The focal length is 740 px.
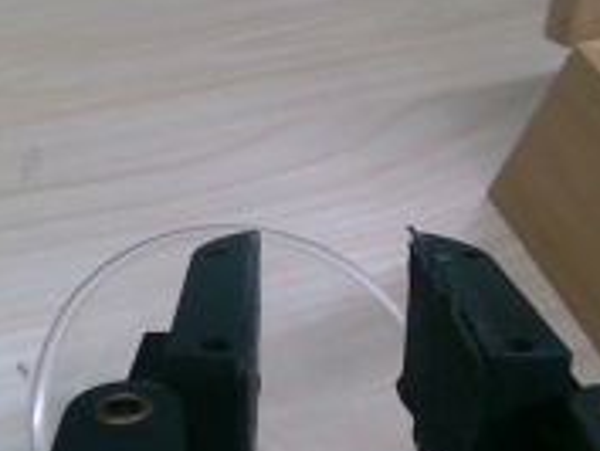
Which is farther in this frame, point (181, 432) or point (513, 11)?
point (513, 11)

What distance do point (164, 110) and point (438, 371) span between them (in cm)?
22.3

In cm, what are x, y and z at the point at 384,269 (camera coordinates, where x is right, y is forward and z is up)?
(3.0, 26.2, -1.6)

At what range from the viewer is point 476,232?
0.281 metres

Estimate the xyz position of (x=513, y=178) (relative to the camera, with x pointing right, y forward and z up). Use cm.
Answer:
(7.9, 27.7, 1.7)

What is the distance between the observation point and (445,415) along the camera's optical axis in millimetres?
87

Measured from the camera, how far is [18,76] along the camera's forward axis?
292 mm

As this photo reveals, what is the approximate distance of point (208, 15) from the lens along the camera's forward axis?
0.333 metres

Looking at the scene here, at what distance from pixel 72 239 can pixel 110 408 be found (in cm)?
18.8

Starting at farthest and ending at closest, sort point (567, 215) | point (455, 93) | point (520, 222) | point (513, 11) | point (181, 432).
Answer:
point (513, 11) → point (455, 93) → point (520, 222) → point (567, 215) → point (181, 432)

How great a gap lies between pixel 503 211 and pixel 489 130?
0.046m

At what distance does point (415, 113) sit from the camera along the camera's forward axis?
0.315 metres

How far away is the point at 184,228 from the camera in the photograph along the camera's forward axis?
0.786ft

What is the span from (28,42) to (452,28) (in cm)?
19.2

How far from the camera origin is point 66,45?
1.004ft

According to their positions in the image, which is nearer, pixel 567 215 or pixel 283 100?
pixel 567 215

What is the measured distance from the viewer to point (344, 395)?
0.754 ft

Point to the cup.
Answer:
(113,269)
